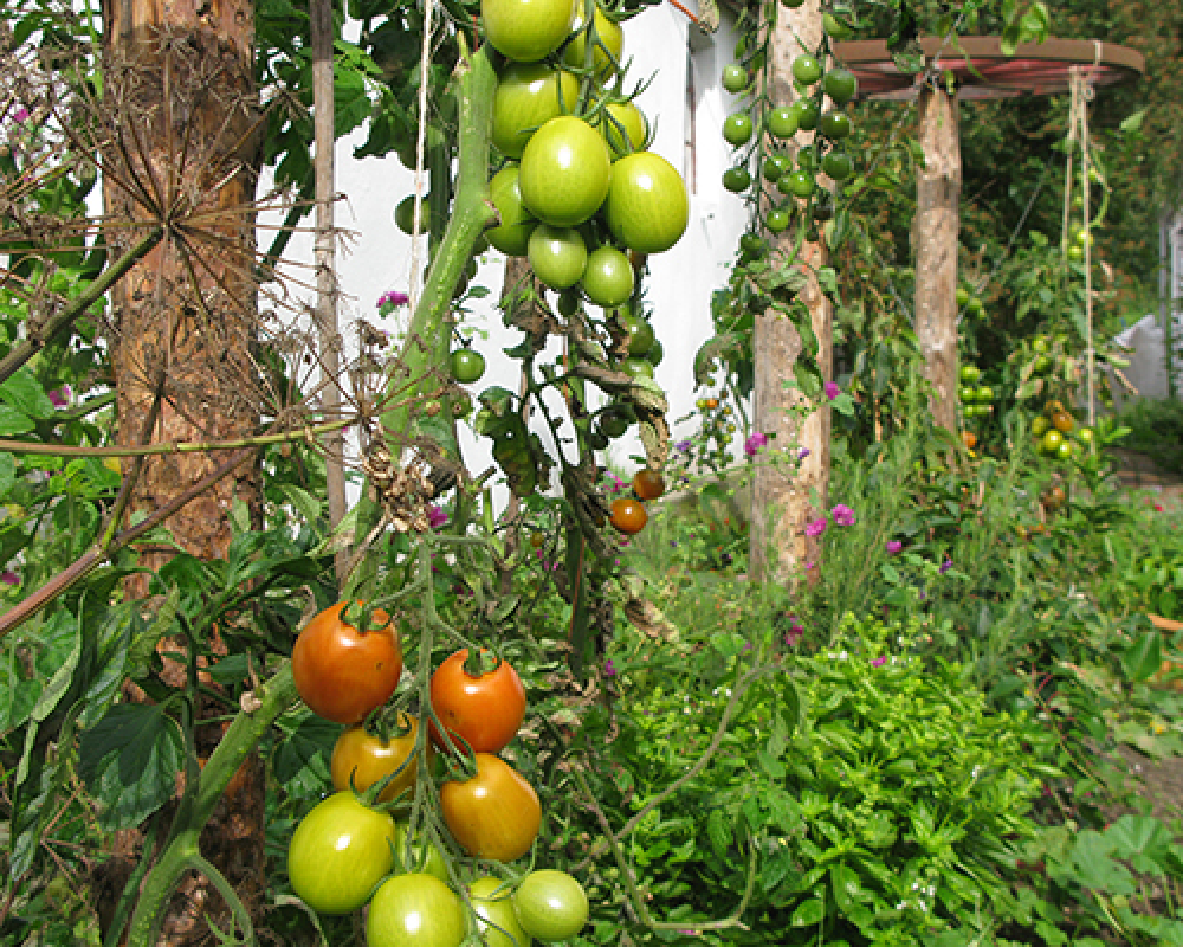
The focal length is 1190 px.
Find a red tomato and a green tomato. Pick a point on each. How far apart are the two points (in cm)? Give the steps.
Red tomato: at (346, 666), depth ≈ 53.3 cm
Green tomato: at (341, 853), depth ≈ 53.1 cm
Gap across the image ≈ 8.3 cm
Depth gap = 53.3 - 53.1 = 0.2 cm
Straight-line distance = sqrt(gap across the image^2 + depth gap^2) = sqrt(8.3^2 + 0.2^2) = 8.3 cm
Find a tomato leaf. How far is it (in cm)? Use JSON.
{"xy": [131, 763], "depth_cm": 62.9}
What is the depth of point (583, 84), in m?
0.61
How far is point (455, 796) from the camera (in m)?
0.55
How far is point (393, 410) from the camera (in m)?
0.61
